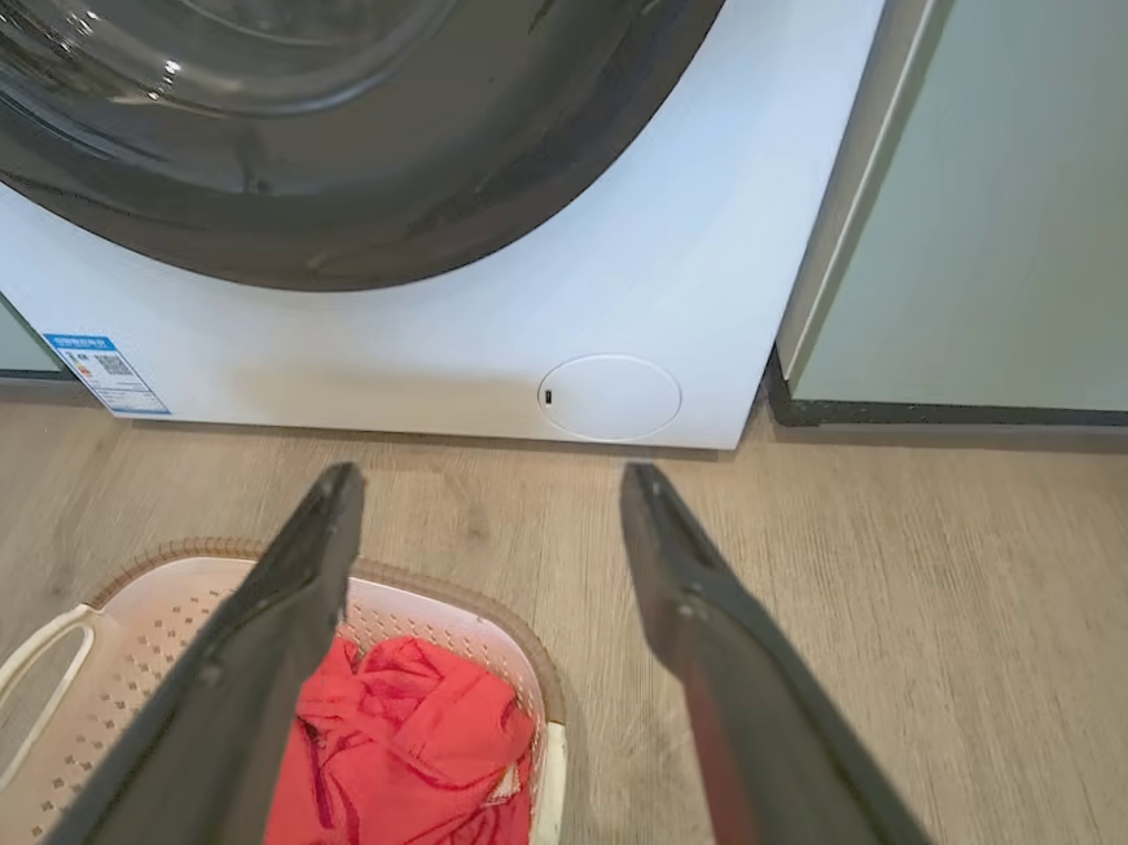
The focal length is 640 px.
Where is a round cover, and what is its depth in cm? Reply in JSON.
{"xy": [610, 399], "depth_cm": 51.6}
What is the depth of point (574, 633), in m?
0.491
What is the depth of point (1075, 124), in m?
0.316
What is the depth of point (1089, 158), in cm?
32.8
